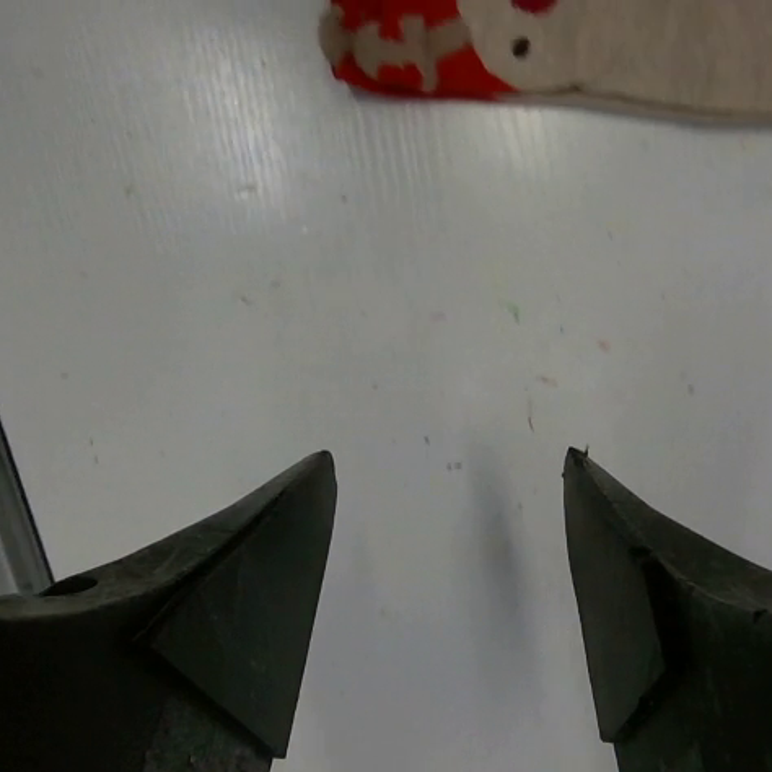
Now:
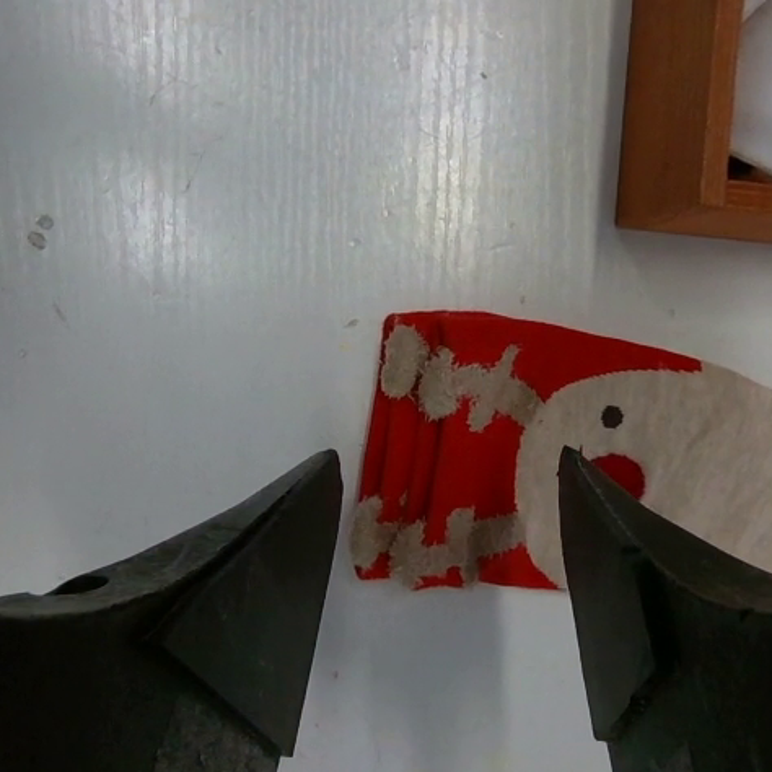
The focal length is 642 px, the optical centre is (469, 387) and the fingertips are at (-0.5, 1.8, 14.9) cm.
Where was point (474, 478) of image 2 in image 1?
out of view
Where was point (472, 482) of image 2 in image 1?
out of view
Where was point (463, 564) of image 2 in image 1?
[420, 64]
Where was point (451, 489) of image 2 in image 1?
out of view
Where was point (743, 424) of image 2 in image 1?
out of view
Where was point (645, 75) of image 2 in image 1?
out of view
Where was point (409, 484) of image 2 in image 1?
out of view
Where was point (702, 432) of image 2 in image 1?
out of view
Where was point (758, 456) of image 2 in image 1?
out of view
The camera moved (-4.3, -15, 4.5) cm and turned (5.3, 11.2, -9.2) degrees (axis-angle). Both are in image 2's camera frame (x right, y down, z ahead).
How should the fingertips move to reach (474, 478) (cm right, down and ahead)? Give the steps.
In image 1: out of view, so can't triangulate
Estimated depth ≈ 18.3 cm
Right of the camera = (x - centre x) * depth / focal length = (474 - 469) * 18.3 / 642 = 0.1 cm
Down from the camera = (y - centre y) * depth / focal length = (478 - 387) * 18.3 / 642 = 2.6 cm
Offset = (right, down, depth) - fingertips = (0.1, 2.6, 18.3) - (-0.5, 1.8, 14.9) = (0.6, 0.8, 3.4) cm
Would the fingertips close on that exact spot? no
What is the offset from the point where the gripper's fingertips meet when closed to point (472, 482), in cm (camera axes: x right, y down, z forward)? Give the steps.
In image 1: out of view, so can't triangulate
Estimated depth ≈ 18.3 cm
Right of the camera = (x - centre x) * depth / focal length = (472 - 469) * 18.3 / 642 = 0.1 cm
Down from the camera = (y - centre y) * depth / focal length = (482 - 387) * 18.3 / 642 = 2.7 cm
Offset = (right, down, depth) - fingertips = (0.1, 2.7, 18.3) - (-0.5, 1.8, 14.9) = (0.6, 0.9, 3.4) cm
Would the fingertips close on that exact spot? no
